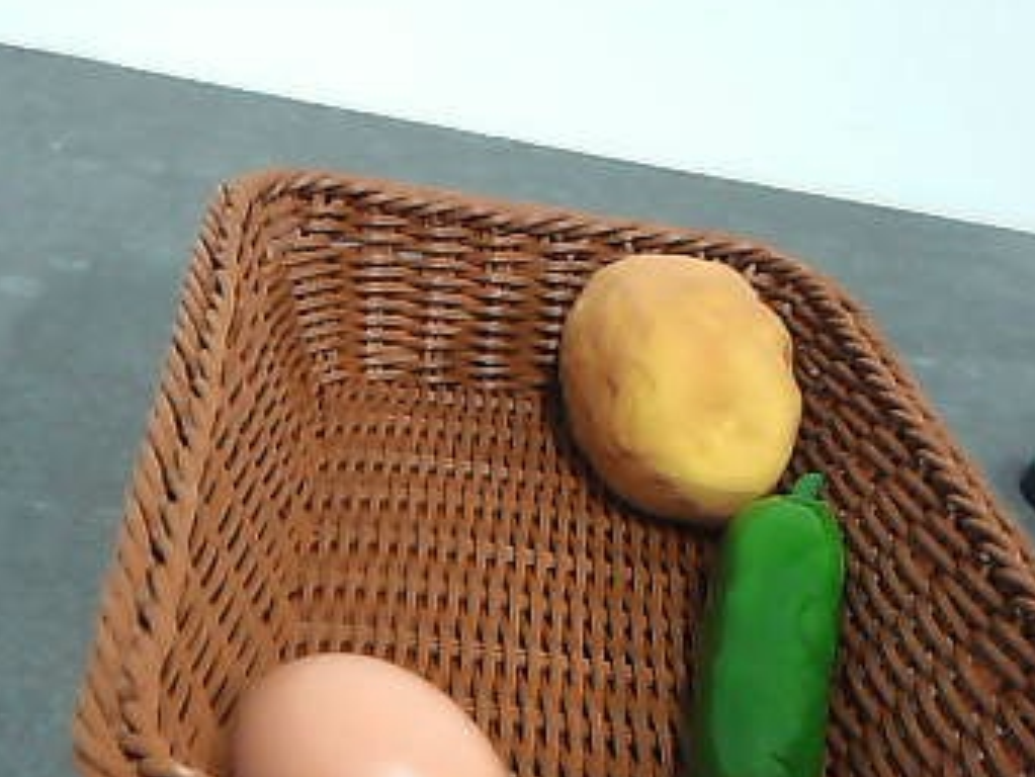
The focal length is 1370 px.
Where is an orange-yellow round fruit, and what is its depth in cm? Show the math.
Location: (684, 380)
Endpoints: (563, 391), (799, 391)
Size in the image = 799 - 563 = 236 px
Real size: about 6.6 cm
Distance = focal length * real size / size in the image = 1370 * 6.6 / 236 = 38.3 cm
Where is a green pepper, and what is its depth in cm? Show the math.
Location: (766, 675)
Endpoints: (697, 669), (833, 682)
Size in the image = sqrt((833 - 697)^2 + (682 - 669)^2) = 137 px
Real size: about 2.9 cm
Distance = focal length * real size / size in the image = 1370 * 2.9 / 137 = 29.0 cm
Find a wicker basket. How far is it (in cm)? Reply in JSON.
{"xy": [308, 396], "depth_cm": 41.2}
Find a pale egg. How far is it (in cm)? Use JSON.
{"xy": [371, 754], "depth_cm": 23.8}
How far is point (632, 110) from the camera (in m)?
0.701
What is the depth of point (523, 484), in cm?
40.2
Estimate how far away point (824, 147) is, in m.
0.711
